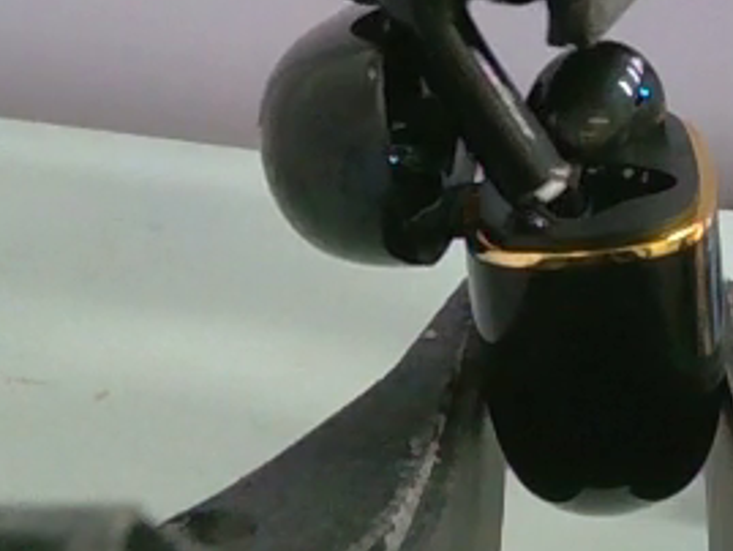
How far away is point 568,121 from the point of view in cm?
10.1

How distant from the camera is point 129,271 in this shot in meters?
0.677

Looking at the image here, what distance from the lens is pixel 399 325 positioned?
0.642 metres

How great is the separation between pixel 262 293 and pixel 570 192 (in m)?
0.570

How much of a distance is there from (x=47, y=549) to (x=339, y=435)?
0.058m

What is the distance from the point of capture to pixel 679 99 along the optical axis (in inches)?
30.80

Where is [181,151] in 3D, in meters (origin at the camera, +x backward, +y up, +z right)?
(-0.790, 0.081, -0.113)

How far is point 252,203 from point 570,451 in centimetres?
64.6

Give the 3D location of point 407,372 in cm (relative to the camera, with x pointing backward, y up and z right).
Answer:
(-11.4, -0.9, 0.4)

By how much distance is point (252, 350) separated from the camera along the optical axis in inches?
24.52

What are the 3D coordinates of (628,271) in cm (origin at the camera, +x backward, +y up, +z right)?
(-9.6, 0.0, 2.2)

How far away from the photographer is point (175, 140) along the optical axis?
2.829 feet

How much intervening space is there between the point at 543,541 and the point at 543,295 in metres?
0.443

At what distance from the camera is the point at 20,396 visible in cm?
59.3

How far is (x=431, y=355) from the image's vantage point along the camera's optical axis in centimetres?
11.8

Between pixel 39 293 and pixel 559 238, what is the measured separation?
1.939ft

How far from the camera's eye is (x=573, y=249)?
96mm

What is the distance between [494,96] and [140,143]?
71.8 cm
